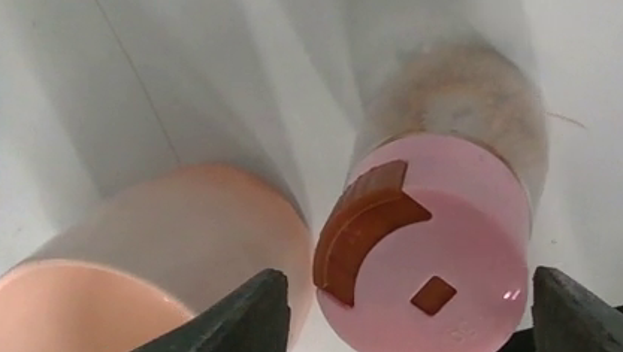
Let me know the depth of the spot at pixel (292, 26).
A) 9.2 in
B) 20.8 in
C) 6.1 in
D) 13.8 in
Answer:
A) 9.2 in
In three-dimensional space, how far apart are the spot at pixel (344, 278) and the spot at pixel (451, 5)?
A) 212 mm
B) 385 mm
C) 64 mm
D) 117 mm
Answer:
D) 117 mm
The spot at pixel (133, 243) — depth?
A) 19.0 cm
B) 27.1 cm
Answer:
A) 19.0 cm
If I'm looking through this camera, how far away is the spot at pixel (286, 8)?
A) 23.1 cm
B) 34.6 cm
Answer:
A) 23.1 cm
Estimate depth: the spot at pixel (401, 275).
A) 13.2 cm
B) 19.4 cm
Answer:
A) 13.2 cm
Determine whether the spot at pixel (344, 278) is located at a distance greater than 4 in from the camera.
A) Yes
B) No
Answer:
A) Yes
